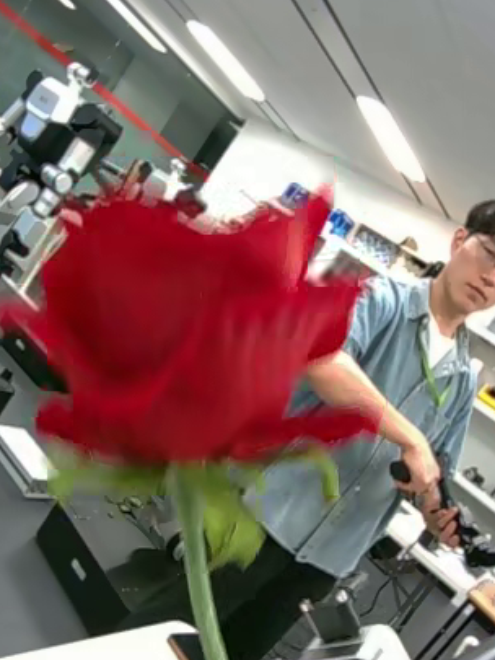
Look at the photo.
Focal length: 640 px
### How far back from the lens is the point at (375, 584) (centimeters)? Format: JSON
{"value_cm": 367}

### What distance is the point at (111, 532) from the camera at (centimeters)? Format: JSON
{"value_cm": 234}

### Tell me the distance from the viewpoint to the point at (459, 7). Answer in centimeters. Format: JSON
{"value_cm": 347}

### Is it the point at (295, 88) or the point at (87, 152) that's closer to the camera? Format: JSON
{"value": "point at (87, 152)"}

